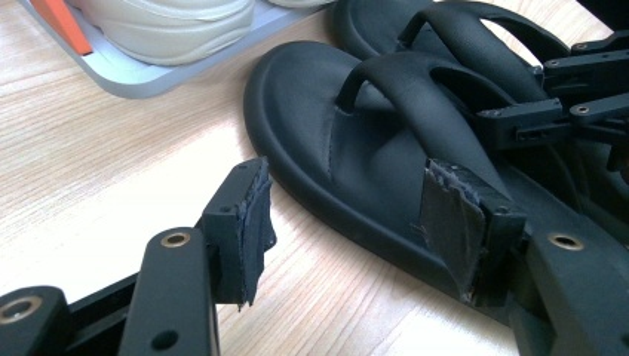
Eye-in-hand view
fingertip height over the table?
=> 6.9cm.
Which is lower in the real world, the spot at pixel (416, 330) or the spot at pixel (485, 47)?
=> The spot at pixel (416, 330).
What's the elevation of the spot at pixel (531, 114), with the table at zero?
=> 6.5cm.
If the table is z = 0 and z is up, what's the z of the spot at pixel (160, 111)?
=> 0.0cm.
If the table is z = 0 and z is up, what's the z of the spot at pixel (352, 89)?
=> 3.1cm.
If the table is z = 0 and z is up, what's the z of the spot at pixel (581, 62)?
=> 7.5cm.
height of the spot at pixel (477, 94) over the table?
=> 4.6cm.
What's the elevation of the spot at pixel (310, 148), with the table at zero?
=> 1.6cm.
